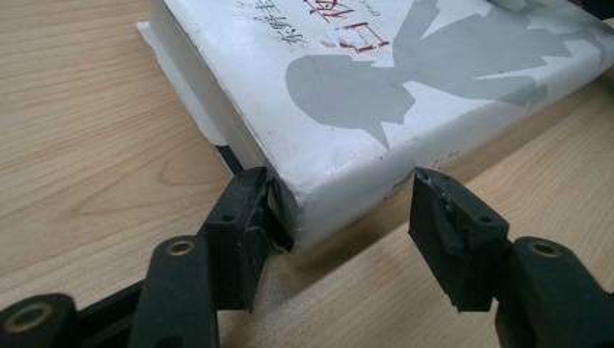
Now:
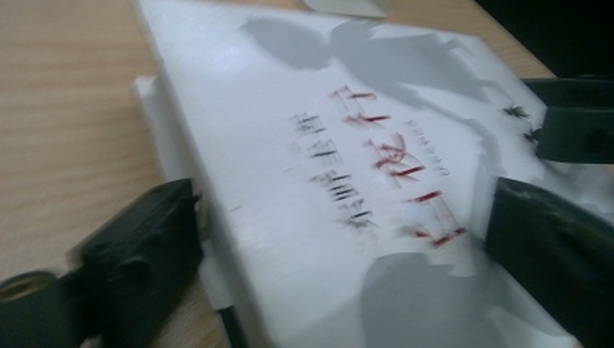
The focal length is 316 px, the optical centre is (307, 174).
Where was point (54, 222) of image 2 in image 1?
[69, 93]
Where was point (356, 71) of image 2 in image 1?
out of view
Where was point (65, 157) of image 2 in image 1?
[74, 60]
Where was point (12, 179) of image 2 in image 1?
[42, 73]
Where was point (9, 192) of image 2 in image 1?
[41, 79]
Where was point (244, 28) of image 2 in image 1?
out of view
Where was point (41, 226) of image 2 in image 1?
[61, 96]
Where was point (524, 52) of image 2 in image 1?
out of view
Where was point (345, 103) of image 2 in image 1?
out of view
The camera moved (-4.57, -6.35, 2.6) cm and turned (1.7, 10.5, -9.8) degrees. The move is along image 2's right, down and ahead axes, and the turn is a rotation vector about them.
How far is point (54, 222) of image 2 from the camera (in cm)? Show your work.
Same point in image 1: (69, 93)
Lens distortion: small
Without the rotation = (69, 93) rotated by (-1.7, -10.5, 9.8) degrees = (-13, 39)
Shift in y = 39 - 222 = -183 px
Pixels from centre = 39 - 174 = -135 px
Depth = (focal length · move down - pixels from centre · move ahead) / shift = (316 · (-6.35) - (-135) · 2.6) / (-183) = (-2006.6 - (-351)) / (-183) = -1655.6 / (-183) = 9.0 cm
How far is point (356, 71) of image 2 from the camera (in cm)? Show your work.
Same point in image 1: out of view, so can't triangulate
Estimated depth ≈ 11.9 cm
